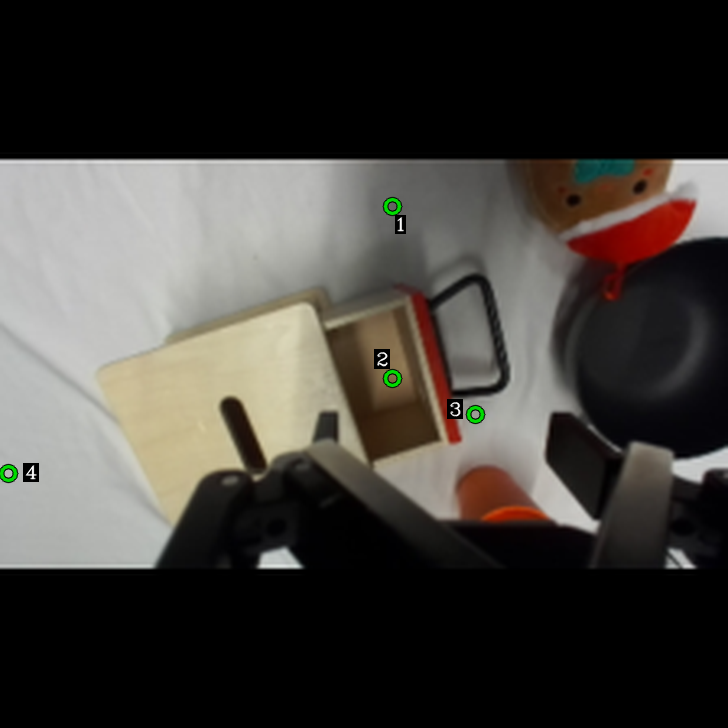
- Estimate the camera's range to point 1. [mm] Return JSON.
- {"value_mm": 339}
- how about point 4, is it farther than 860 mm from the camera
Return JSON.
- {"value": false}
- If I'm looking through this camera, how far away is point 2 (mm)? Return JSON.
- {"value_mm": 375}
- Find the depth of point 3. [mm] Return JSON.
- {"value_mm": 391}
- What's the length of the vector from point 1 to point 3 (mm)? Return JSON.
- {"value_mm": 212}
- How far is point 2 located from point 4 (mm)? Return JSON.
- {"value_mm": 412}
